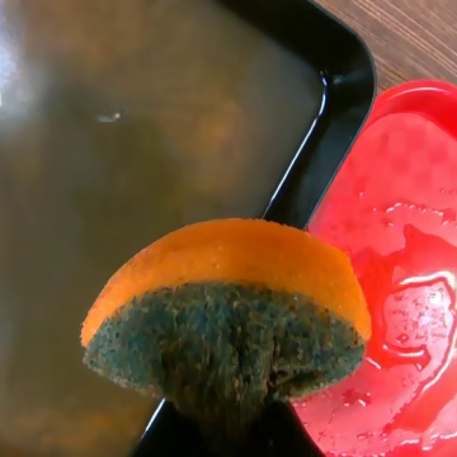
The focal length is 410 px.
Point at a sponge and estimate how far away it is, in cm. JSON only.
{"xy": [227, 323], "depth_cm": 7.1}
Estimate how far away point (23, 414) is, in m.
0.204
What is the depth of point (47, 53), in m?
0.173
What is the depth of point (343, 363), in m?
0.080
